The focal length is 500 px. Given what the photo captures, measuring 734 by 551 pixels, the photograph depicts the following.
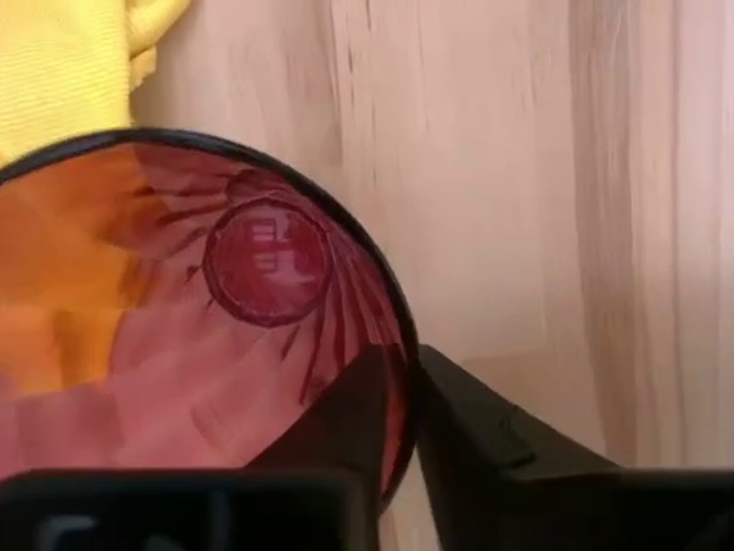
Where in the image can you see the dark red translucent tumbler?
(162,320)

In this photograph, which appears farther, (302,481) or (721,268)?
(721,268)

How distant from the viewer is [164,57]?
21.9 cm

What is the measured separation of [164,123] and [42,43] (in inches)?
2.22

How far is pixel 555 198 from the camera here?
0.24 m

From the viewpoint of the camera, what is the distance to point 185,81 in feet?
0.73

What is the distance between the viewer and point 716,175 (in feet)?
0.82

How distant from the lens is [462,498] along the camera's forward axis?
2.99 inches

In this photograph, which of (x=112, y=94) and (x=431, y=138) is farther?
(x=431, y=138)

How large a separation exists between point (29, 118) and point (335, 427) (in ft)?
0.58

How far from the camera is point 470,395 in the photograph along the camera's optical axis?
80mm

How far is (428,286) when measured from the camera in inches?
9.66

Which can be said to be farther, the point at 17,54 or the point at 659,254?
the point at 659,254

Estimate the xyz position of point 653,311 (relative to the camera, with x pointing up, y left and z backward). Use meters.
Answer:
(-0.019, -0.148, -0.258)

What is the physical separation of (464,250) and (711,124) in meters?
0.14

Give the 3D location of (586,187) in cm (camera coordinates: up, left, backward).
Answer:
(4.3, -10.7, -24.4)

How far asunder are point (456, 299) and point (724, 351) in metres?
0.15

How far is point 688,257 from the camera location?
255 mm
